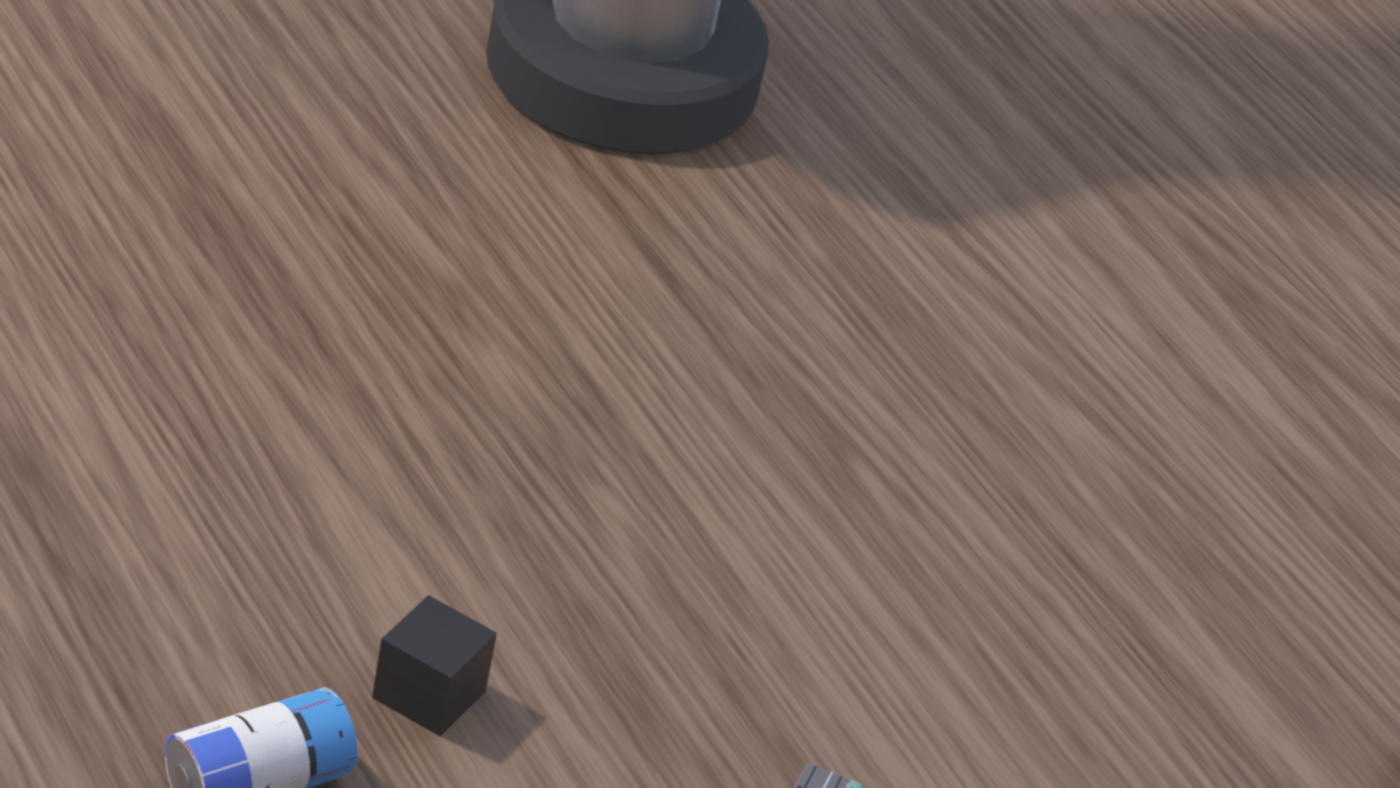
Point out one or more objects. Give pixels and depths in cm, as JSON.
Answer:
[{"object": "battery", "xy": [267, 746], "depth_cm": 120.9}]

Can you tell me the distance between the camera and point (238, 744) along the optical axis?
120.5 centimetres

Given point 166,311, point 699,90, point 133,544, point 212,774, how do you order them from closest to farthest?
point 212,774 < point 133,544 < point 166,311 < point 699,90

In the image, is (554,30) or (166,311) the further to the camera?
(554,30)

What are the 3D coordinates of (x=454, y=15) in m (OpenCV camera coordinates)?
(-0.118, -0.182, 1.640)

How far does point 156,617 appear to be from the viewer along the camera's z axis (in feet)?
4.240

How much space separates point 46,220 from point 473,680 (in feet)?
1.079

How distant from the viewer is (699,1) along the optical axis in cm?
156.6

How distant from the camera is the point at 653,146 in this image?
61.93 inches

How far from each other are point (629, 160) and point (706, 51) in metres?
0.065

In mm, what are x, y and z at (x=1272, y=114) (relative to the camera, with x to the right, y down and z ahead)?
(286, -140, 1700)

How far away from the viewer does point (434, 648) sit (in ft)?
4.136

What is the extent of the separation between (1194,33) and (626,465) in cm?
49.1

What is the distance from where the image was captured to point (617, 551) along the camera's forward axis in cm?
136.6

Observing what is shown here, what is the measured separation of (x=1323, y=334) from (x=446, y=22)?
1.446 feet

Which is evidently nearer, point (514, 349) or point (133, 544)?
point (133, 544)

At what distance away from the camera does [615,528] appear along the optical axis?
4.516ft

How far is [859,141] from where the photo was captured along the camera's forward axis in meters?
1.618
